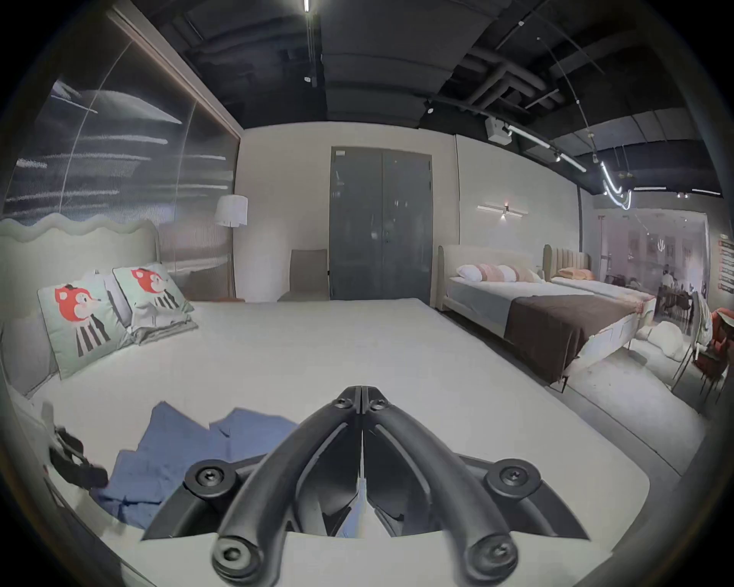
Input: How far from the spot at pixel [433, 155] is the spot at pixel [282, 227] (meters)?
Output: 2.41m.
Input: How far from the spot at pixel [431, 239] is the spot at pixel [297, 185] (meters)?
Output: 1.99m.
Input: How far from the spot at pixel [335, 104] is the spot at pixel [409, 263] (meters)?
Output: 2.42m.
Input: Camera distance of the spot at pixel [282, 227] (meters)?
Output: 2.66m.
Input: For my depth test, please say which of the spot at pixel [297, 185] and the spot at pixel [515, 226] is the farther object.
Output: The spot at pixel [515, 226].
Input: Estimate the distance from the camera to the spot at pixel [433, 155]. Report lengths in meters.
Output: 2.70m.
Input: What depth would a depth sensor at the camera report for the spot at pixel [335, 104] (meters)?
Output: 2.07m.
